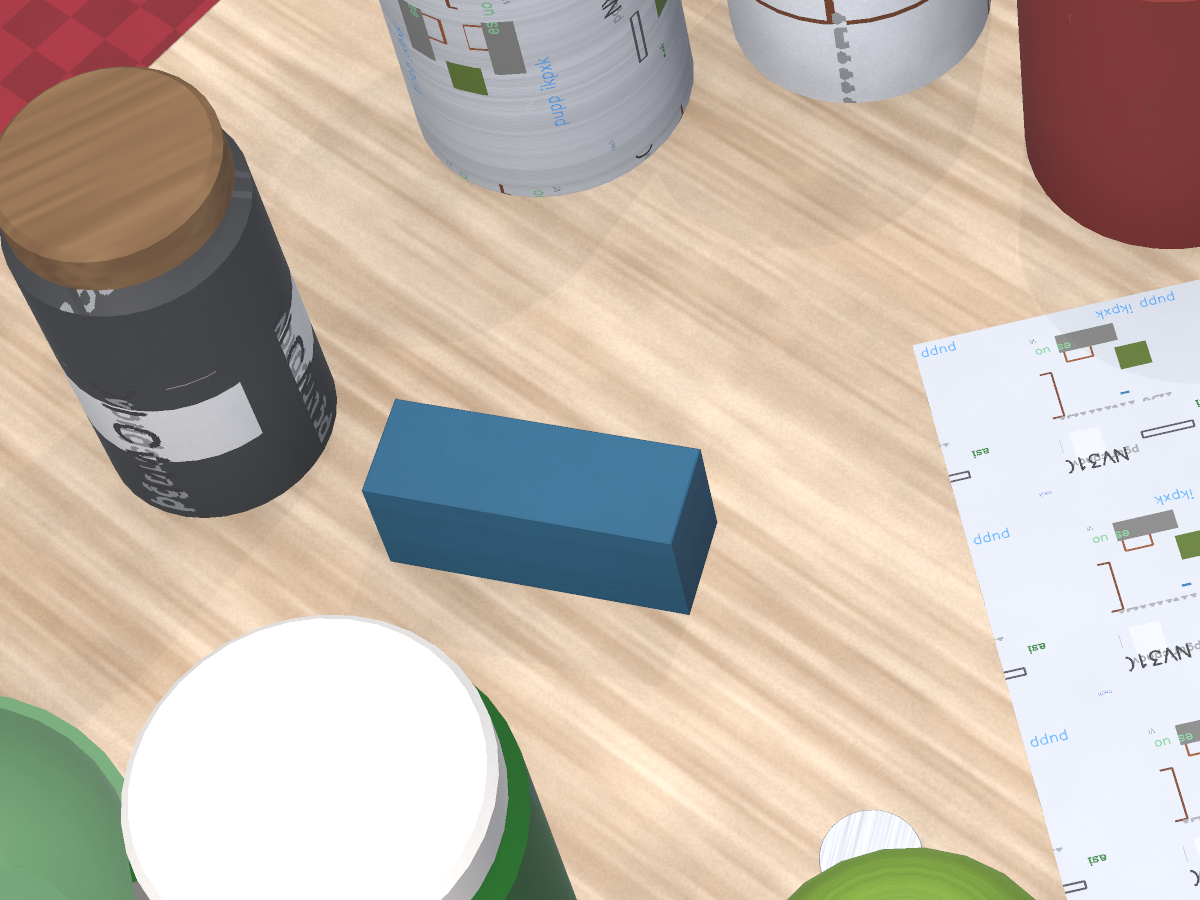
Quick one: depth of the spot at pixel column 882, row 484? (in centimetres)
78.9 centimeters

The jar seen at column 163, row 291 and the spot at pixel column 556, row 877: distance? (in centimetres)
16.4 centimeters

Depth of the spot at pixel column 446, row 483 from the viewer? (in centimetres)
76.6 centimeters

